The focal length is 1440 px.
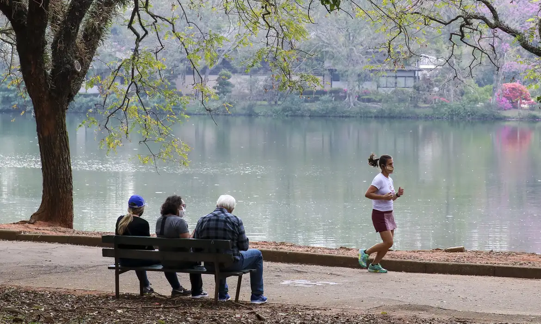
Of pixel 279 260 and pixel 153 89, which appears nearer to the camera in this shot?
pixel 279 260

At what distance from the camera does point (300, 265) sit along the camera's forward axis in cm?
1853

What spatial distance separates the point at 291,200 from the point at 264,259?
27214mm

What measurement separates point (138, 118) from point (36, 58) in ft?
14.2

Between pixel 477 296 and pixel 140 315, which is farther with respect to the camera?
pixel 477 296

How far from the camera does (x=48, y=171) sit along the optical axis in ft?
83.7

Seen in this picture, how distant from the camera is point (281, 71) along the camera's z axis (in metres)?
23.9

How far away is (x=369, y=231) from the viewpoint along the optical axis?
3712 cm

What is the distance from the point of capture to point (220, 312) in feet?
40.3

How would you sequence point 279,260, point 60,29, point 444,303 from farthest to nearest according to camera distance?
1. point 60,29
2. point 279,260
3. point 444,303

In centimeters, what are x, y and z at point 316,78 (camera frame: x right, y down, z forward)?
(71, -130, 2247)

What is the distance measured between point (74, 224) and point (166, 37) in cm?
1084

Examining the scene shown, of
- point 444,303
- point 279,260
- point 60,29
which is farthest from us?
point 60,29

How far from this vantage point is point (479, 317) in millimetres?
12516

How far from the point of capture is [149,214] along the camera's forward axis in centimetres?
3966

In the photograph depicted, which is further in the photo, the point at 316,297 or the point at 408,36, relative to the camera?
the point at 408,36

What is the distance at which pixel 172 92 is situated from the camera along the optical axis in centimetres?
2848

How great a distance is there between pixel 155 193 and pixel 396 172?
56.7ft

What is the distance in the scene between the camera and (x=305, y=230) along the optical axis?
121 ft

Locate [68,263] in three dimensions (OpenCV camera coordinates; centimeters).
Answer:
(-251, 126, 1781)

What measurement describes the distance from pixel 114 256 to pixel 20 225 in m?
11.4

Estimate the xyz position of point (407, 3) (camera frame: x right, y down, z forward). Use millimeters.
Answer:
(2600, -3013, 27344)

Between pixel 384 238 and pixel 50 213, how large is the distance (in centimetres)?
1017
